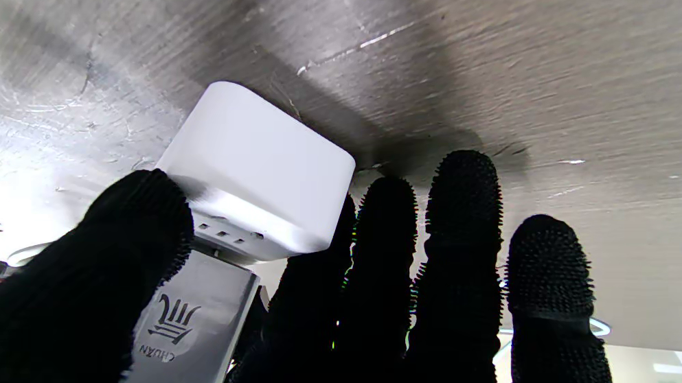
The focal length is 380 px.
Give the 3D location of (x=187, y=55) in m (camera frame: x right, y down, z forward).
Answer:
(-0.036, -0.031, 0.088)

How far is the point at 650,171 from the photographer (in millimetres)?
95

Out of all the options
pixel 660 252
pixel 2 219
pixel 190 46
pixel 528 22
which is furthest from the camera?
pixel 2 219

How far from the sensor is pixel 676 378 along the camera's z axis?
1.065ft

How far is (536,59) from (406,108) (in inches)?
1.20

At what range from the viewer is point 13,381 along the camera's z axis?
0.161 feet

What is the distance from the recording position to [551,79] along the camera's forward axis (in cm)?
7.4

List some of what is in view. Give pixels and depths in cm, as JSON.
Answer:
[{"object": "white charger block", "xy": [257, 168], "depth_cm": 8.8}]

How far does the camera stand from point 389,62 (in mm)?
78

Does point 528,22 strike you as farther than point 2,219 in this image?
No

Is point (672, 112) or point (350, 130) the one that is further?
point (350, 130)

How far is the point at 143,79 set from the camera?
4.00 inches

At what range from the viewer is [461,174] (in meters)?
0.090

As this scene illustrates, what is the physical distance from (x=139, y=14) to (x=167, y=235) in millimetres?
46

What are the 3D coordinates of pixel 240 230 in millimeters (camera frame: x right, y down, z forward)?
(-26, 10, 98)

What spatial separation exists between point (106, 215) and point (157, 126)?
6.3 centimetres

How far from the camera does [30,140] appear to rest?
162 mm
